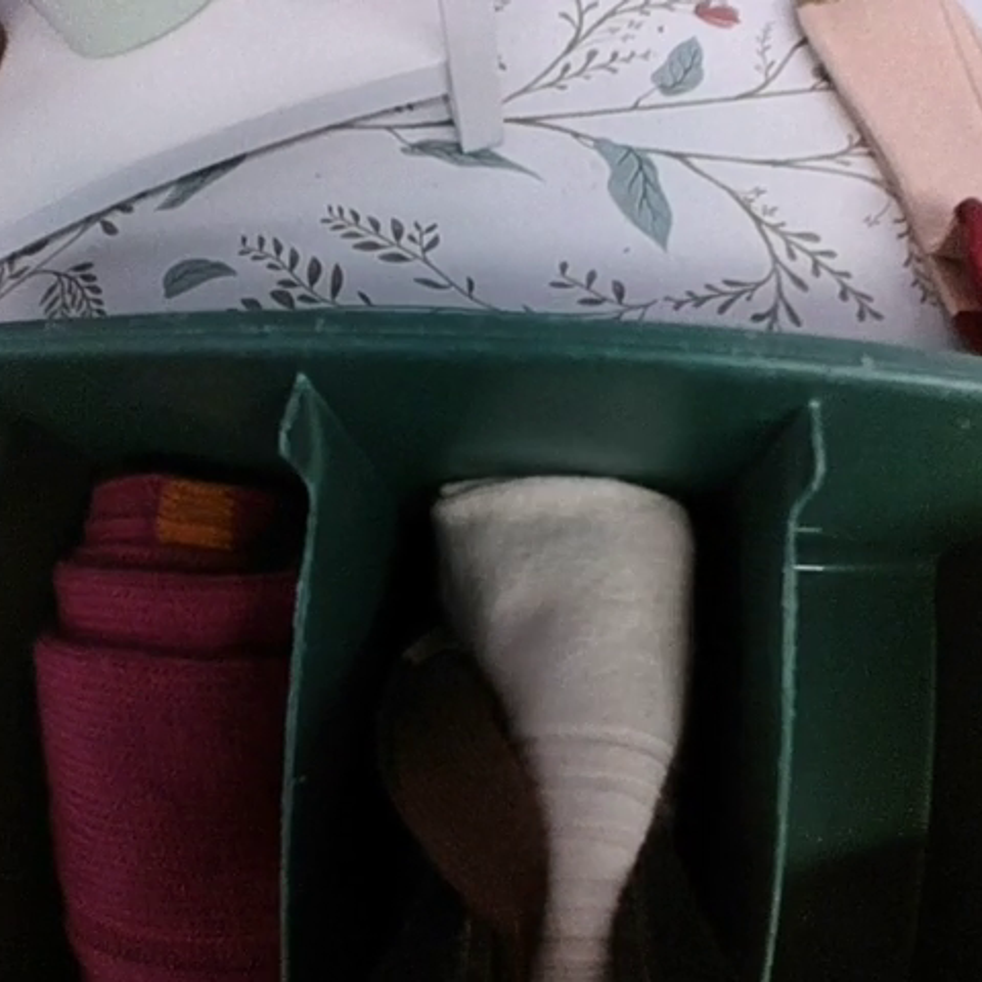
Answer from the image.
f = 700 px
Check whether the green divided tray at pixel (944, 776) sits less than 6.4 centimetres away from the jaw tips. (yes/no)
no
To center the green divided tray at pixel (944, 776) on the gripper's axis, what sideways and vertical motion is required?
right by 8.5 centimetres / down by 2.6 centimetres
